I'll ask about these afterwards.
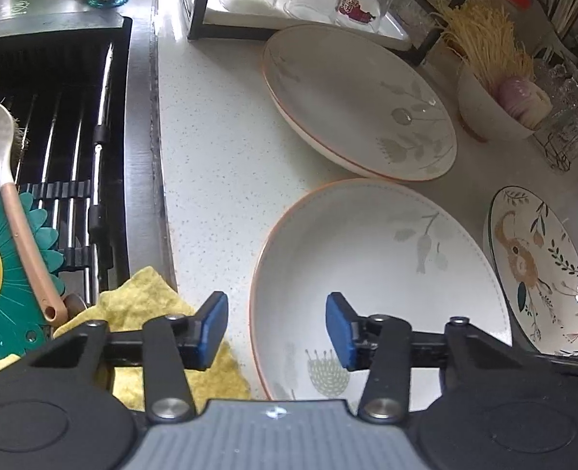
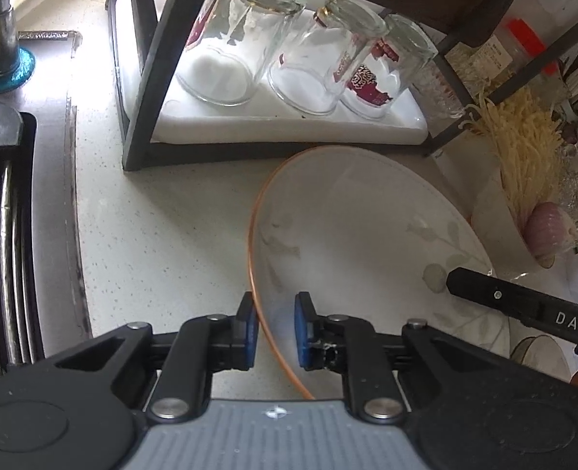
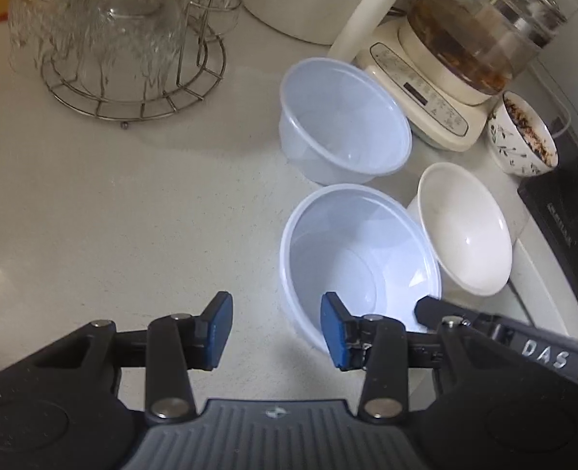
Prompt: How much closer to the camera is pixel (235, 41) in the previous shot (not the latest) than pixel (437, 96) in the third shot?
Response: 14.8 centimetres

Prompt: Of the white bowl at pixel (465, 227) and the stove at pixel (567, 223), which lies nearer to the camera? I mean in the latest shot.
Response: The white bowl

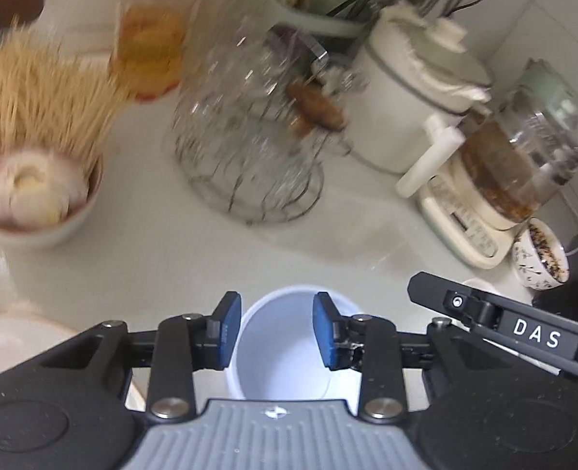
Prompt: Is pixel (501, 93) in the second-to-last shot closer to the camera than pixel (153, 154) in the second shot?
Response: No

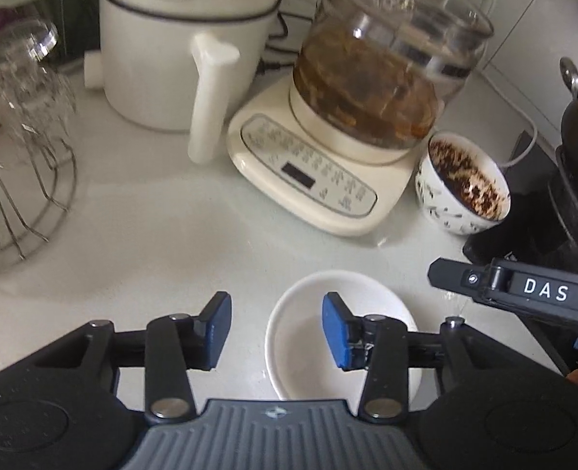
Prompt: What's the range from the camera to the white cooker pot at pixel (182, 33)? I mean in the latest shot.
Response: 24.2 centimetres

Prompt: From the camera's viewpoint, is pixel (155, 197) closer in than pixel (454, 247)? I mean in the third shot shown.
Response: Yes

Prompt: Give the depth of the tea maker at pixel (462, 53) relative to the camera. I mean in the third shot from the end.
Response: 33.6 centimetres

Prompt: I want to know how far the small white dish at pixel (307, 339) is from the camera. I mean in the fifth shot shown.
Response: 28.4 centimetres

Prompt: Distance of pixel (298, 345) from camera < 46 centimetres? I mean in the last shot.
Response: Yes

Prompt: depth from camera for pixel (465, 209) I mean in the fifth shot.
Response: 32.6 centimetres

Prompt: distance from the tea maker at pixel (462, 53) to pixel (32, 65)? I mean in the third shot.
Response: 43.8 centimetres

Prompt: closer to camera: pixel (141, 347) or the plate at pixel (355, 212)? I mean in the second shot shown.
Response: Pixel (141, 347)

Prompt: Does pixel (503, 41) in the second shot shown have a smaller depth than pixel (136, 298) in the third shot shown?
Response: No

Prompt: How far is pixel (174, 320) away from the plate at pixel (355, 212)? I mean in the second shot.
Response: 12.9 centimetres

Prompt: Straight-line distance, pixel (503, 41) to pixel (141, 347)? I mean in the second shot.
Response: 52.1 centimetres

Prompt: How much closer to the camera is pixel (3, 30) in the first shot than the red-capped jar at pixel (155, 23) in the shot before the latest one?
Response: 11.1 centimetres

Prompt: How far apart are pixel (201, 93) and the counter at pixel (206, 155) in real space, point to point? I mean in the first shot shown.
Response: 6.3 centimetres

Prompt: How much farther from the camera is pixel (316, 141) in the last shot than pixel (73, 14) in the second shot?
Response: 14.5 centimetres

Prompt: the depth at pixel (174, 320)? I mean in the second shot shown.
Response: 17.4 centimetres

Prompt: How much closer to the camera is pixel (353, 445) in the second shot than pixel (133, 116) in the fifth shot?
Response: 27.2 centimetres

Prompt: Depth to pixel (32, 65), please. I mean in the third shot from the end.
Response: 23.4 centimetres

